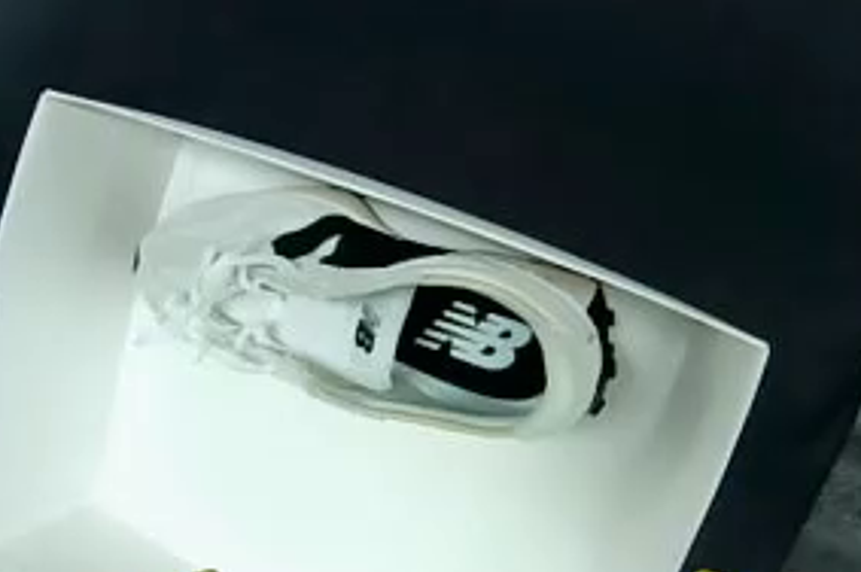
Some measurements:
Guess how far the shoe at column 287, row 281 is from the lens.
Around 0.316 meters.
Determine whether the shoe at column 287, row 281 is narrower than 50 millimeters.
Nope.
